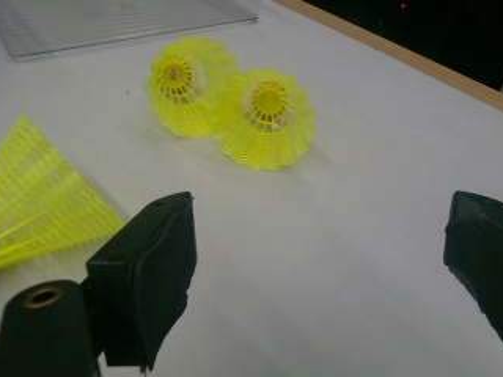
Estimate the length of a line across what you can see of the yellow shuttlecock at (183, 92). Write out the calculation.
Real span ≈ 6.4 cm
Endpoints: (169, 128), (206, 38)
Span in the image = sqrt((206 - 169)^2 + (128 - 38)^2) = 97 px
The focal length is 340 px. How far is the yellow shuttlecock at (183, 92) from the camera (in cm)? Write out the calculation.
Distance from the camera = focal length * real span / span in the image = 340 * 6.4 / 97 = 22.4 cm
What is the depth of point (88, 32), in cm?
32.2
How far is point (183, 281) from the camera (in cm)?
8.4
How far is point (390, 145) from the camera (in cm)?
26.7
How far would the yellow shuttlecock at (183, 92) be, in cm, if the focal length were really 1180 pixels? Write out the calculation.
Distance from the camera = focal length * real span / span in the image = 1180 * 6.4 / 97 = 77.9 cm
